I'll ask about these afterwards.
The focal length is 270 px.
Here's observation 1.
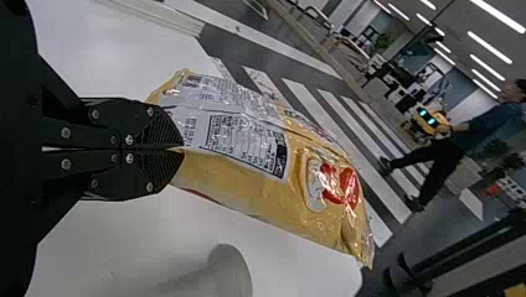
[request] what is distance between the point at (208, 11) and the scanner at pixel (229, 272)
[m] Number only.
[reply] 3.92
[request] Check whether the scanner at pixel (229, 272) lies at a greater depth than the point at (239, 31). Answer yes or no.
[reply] No
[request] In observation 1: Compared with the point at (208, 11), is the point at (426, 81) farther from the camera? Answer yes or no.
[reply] Yes
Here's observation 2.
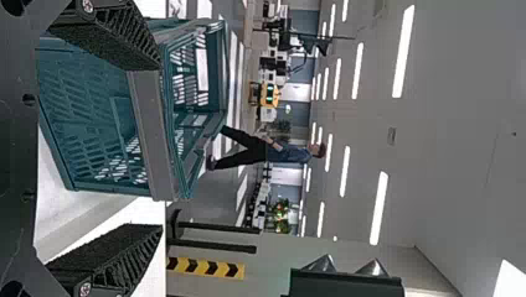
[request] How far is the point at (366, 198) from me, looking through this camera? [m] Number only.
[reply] 4.89
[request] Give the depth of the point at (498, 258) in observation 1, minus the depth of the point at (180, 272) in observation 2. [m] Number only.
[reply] -0.75
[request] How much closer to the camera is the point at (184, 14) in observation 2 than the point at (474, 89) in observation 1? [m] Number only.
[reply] 4.93
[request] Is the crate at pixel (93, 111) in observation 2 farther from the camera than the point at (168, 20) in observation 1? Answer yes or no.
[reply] No
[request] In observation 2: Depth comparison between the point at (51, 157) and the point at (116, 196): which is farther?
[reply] point at (116, 196)
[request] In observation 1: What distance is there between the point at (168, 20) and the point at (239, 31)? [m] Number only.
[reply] 3.44
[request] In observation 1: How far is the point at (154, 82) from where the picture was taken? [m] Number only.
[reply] 0.50
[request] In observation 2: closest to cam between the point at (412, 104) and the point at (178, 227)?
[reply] point at (178, 227)
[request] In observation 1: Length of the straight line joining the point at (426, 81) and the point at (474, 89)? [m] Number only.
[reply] 1.24
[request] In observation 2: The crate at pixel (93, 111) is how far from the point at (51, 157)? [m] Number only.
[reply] 0.10
